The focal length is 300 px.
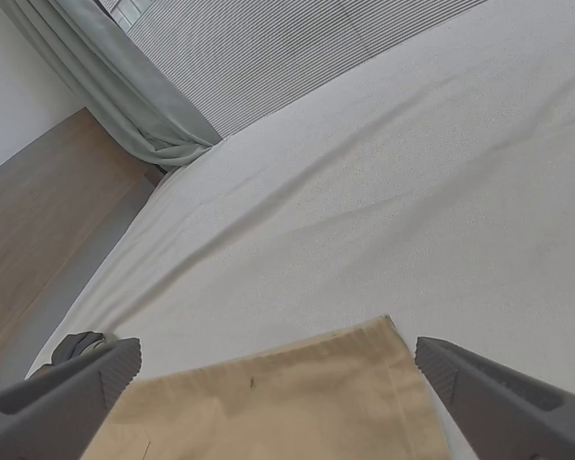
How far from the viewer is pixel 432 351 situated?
0.288ft

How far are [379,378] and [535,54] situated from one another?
19.16 inches

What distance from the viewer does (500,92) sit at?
1.046 feet

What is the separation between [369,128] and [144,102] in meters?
0.928

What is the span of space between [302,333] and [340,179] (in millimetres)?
229

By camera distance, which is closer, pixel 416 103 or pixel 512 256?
pixel 512 256

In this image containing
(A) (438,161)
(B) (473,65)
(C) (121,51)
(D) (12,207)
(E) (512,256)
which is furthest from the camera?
(C) (121,51)

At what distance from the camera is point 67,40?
31.76 inches

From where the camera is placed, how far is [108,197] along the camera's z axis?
1.021 m

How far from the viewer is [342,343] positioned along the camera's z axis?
0.222 m

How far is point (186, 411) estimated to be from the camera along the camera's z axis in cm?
25.6

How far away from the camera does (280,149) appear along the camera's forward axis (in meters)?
0.650

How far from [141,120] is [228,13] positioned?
52.5cm

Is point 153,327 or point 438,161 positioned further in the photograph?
point 153,327

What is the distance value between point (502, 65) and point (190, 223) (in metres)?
0.667

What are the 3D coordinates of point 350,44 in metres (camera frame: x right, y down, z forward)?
(0.223, -0.631, 0.895)

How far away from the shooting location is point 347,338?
22.1 centimetres

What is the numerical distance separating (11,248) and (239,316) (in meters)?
0.869

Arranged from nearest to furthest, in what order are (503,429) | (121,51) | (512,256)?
1. (503,429)
2. (512,256)
3. (121,51)

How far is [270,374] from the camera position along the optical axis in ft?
0.796

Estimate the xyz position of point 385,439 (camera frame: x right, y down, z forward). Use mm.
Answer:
(62, 134, 165)

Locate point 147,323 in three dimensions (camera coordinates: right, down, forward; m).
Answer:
(-0.227, 0.157, 0.451)

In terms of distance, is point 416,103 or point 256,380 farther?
point 416,103
